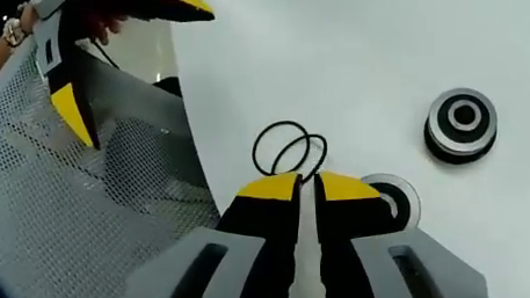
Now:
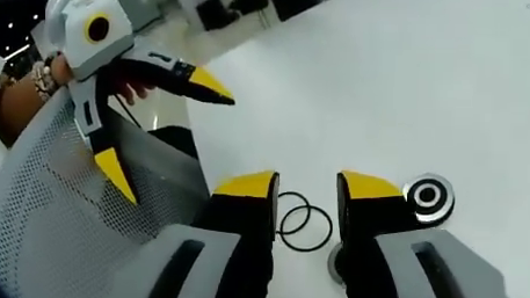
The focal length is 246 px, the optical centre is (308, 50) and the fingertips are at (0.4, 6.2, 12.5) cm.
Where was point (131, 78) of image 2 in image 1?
[102, 10]
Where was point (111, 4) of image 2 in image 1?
out of view
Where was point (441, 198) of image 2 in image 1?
[483, 121]
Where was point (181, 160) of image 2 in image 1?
[163, 100]
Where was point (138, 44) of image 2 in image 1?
out of view
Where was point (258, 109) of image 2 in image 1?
[248, 37]
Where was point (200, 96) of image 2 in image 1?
[175, 16]
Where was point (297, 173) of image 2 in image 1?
[296, 103]
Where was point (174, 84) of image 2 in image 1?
[145, 4]
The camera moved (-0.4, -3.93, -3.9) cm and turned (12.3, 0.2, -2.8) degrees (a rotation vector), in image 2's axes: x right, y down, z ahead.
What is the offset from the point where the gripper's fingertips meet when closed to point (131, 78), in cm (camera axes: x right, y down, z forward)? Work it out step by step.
Match in image 1: (102, 10)
Lens distortion: too large to triangulate
Estimated depth: about 21.2 cm
Right of the camera: about -18.9 cm
Down from the camera: about 3.0 cm
Offset = (right, down, depth) - fingertips = (-18.9, 3.0, 21.2) - (0.4, 6.2, 12.5) = (-19.3, -3.2, 8.7) cm
If I closed now, would that point be between the fingertips? no
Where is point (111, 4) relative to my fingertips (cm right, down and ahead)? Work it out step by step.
Match in image 1: out of view, so can't triangulate
Estimated depth: about 17.2 cm
Right of the camera: about -18.3 cm
Down from the camera: about -4.3 cm
Offset = (right, down, depth) - fingertips = (-18.3, -4.3, 17.2) - (0.4, 6.2, 12.5) = (-18.7, -10.5, 4.7) cm
If I closed now, would that point be between the fingertips? no
